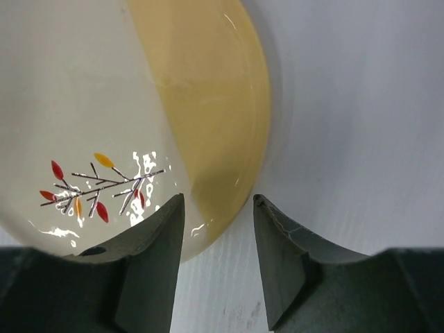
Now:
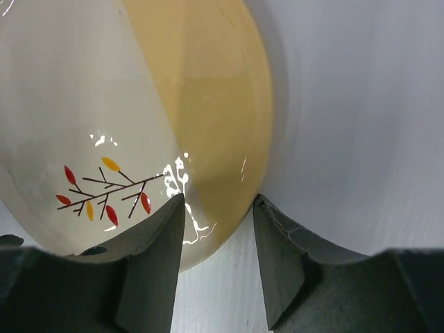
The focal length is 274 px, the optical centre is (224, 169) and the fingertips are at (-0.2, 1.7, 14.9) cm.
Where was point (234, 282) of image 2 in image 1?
[213, 273]
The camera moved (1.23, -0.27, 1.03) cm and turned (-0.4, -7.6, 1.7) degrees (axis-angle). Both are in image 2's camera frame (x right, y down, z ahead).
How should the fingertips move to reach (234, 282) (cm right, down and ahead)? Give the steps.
Same point in image 1: (213, 273)
Lens distortion: small
Corrected for the turn = (213, 273) rotated by (0.4, 7.6, -1.7) degrees = (252, 271)
Shift in x = 252 - 234 = 18 px
Pixels from centre = 252 - 224 = 28 px
Depth = (focal length · move right - pixels from centre · move ahead) / shift = (274 · 1.23 - 28 · 1.03) / 18 = (337.02 - 28.84) / 18 = 308.18 / 18 = 17.1 cm
Right of the camera = (x - centre x) · depth / focal length = (234 - 224) · 17.1 / 274 = 0.6 cm
Down from the camera = (y - centre y) · depth / focal length = (282 - 169) · 17.1 / 274 = 7.1 cm
From the fingertips = (right, down, depth) - fingertips = (0.6, 7.1, 17.1) - (-0.2, 1.7, 14.9) = (0.8, 5.4, 2.2) cm
If I closed now, would that point be between the fingertips? no
